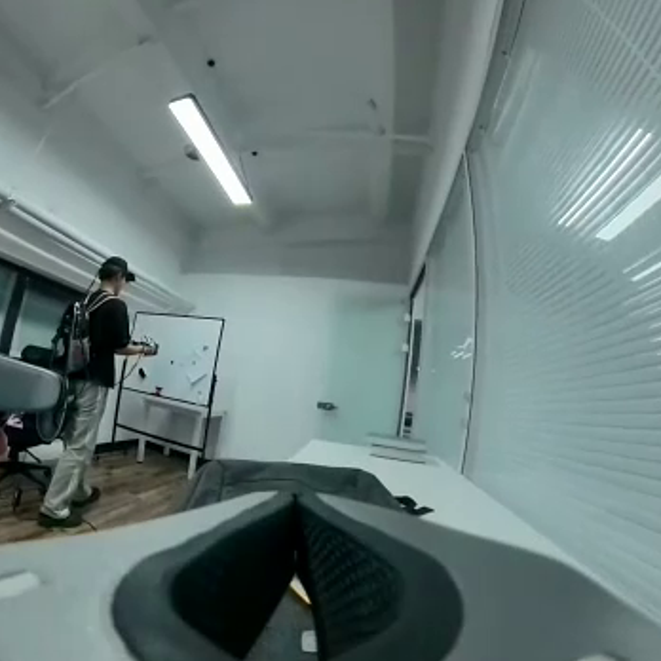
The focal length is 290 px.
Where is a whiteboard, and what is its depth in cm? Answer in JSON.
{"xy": [179, 371], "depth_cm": 288.3}
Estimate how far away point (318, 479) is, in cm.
46.1
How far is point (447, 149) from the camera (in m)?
1.482
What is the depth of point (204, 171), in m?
2.884
